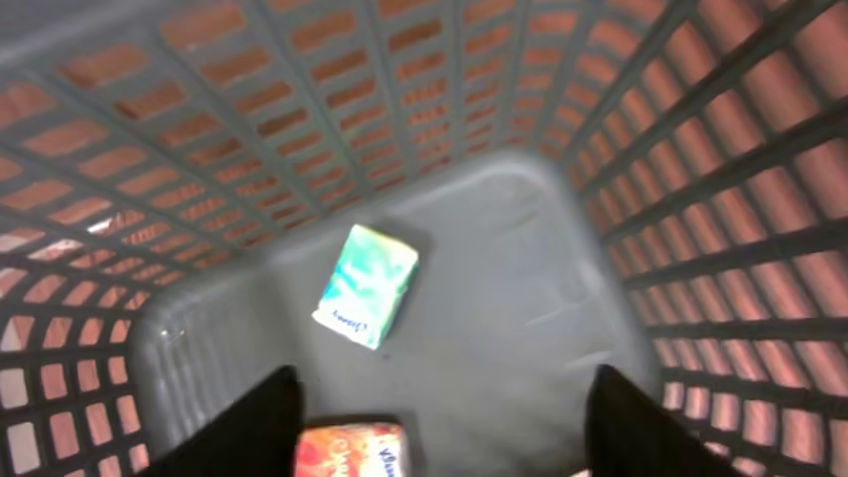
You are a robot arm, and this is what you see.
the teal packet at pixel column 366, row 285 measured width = 5 centimeters
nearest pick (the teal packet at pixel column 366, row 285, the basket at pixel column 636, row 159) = the basket
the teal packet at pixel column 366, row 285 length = 8 centimeters
